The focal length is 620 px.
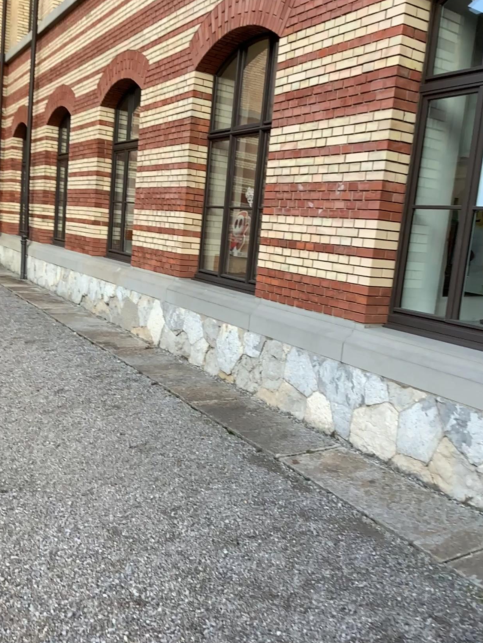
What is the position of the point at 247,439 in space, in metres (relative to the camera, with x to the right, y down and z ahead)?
(0.04, 0.88, 4.61)

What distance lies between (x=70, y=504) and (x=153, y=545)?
63cm

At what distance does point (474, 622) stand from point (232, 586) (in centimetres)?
103

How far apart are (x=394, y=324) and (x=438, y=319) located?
31 cm

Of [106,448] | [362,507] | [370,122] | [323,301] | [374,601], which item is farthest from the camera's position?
[323,301]

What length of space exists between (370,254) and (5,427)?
2.93m

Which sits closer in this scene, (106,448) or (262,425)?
(106,448)

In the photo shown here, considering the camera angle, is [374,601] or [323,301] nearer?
[374,601]

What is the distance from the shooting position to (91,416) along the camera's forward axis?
4861 mm

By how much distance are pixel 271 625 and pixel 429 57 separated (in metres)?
3.84

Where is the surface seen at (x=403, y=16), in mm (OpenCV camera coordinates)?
(1161, -2190, 4434)

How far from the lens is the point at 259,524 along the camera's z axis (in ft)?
10.9

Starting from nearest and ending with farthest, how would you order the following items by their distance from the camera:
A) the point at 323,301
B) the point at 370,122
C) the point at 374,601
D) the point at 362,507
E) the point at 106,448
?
the point at 374,601 → the point at 362,507 → the point at 106,448 → the point at 370,122 → the point at 323,301

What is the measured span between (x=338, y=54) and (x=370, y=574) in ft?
12.4

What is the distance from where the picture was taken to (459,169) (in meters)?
4.23

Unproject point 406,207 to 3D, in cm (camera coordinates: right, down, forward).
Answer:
(123, -85, 460)

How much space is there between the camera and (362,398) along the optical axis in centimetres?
453

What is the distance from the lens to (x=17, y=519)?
10.5 feet

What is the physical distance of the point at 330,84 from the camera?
15.9ft

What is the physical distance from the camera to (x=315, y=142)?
4.93 m

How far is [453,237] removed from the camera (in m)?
4.32

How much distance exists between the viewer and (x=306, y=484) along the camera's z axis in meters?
3.89
